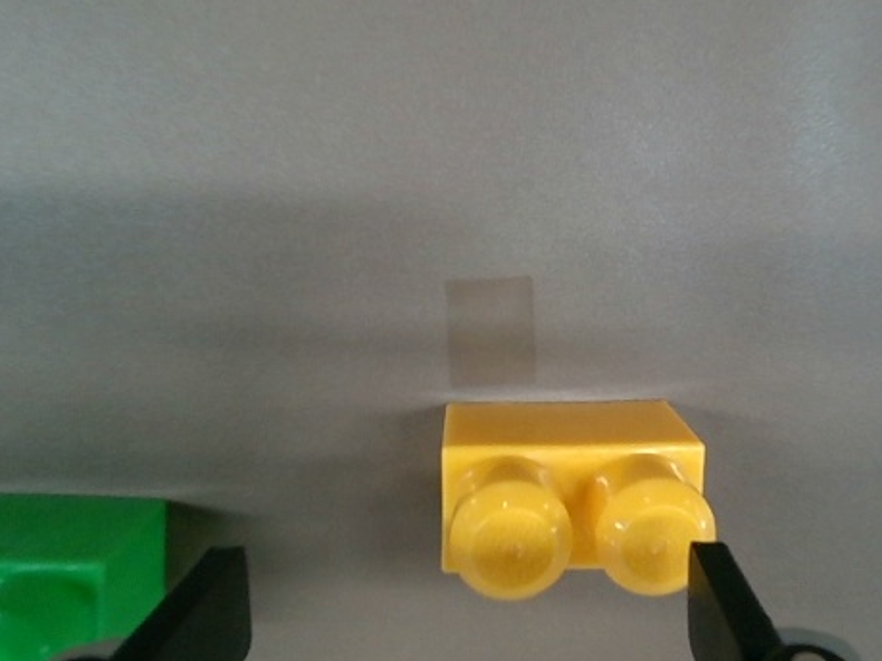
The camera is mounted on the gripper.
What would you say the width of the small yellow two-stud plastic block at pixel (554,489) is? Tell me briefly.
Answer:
Just about 5.9 cm.
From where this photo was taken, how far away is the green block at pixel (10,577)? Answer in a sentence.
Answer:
The depth is 16.4 cm.
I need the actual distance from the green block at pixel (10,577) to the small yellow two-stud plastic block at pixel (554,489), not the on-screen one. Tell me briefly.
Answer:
approx 12.2 cm
